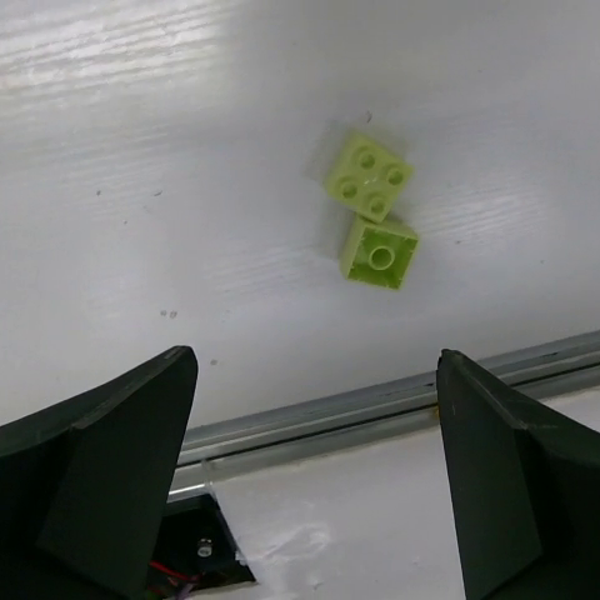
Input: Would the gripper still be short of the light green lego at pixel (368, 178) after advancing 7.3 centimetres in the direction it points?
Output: yep
